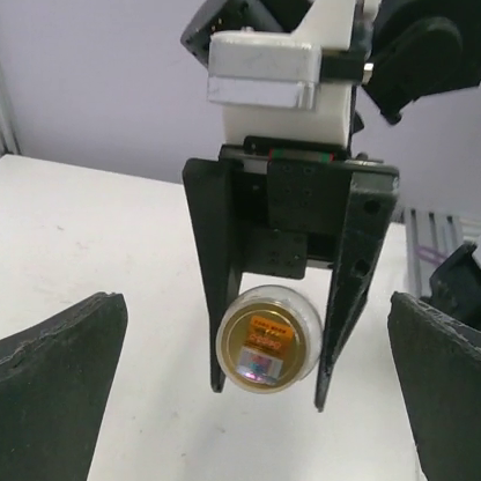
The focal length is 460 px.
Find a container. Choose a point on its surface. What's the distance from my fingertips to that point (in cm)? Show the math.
Where the fingertips would meet: at (254, 303), depth ≈ 14.9 cm
Container: at (269, 333), depth ≈ 18.9 cm
Ahead = object depth - fingertip depth = 18.9 - 14.9 = 4.0 cm
Right of the fingertips ≈ 0.7 cm
Down from the fingertips ≈ 1.7 cm
Straight-line distance = √(ahead² + right² + down²) = √(4.0² + 0.7² + 1.7²) = 4.4 cm
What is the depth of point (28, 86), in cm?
75.8
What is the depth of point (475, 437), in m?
0.088
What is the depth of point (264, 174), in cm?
22.8
